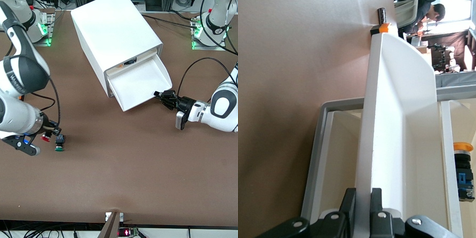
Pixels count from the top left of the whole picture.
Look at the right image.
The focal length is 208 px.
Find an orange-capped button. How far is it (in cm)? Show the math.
Pixel: (464, 170)
Opposite edges: (463, 142), (465, 201)
Span in the image = √((465 - 463)² + (201 - 142)²) = 59 px
Actual span ≈ 8.1 cm
Distance = focal length × actual span / span in the image = 208 × 8.1 / 59 = 28.6 cm
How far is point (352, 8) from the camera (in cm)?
56.5
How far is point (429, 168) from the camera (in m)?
0.32
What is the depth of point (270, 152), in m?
0.26
